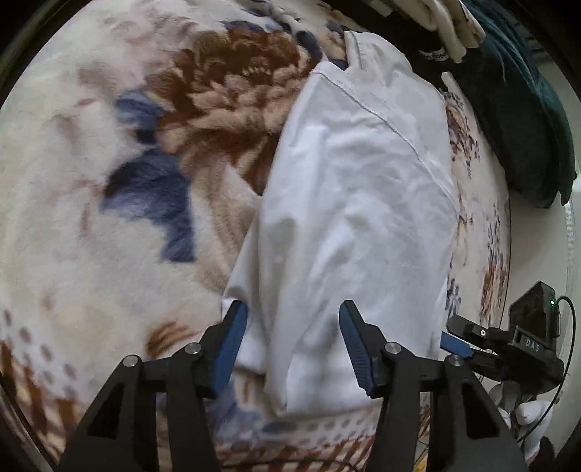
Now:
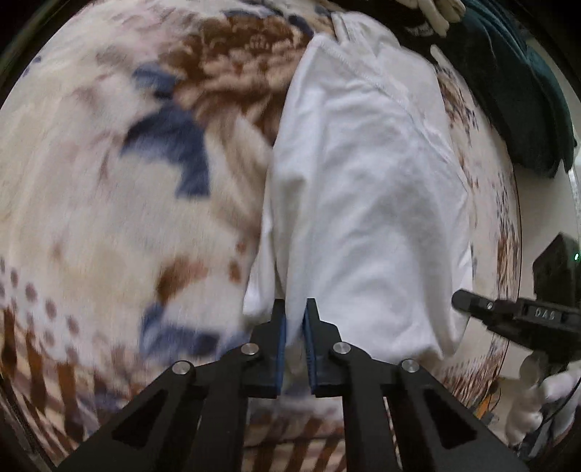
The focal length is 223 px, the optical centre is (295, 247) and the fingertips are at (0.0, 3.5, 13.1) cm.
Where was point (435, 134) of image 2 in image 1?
[438, 168]
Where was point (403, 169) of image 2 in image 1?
[398, 215]
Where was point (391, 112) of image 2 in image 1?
[396, 149]
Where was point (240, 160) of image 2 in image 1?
[227, 219]
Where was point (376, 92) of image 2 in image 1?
[382, 126]
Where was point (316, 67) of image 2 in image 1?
[318, 99]
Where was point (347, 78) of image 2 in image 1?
[352, 111]
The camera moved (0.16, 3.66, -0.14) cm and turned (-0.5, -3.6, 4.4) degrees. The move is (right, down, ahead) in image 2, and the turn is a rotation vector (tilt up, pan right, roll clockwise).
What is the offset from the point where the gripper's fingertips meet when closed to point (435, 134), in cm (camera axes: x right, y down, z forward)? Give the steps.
Match in image 1: (438, 168)
Lens distortion: too large to triangulate
Estimated depth ~ 19.2 cm
Right of the camera ~ 16.0 cm
Down from the camera ~ -12.8 cm
Offset = (right, down, depth) - fingertips = (16.0, -12.8, 19.2) - (0.0, 3.5, 13.1) = (16.0, -16.3, 6.1) cm
Would closing now pinch that exact spot? no
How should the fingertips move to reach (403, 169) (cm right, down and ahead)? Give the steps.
Match in image 1: (398, 215)
Lens distortion: too large to triangulate
Estimated depth ~ 15.7 cm
Right of the camera ~ 8.8 cm
Down from the camera ~ -6.3 cm
Offset = (right, down, depth) - fingertips = (8.8, -6.3, 15.7) - (0.0, 3.5, 13.1) = (8.8, -9.8, 2.6) cm
Would closing now pinch that exact spot? no
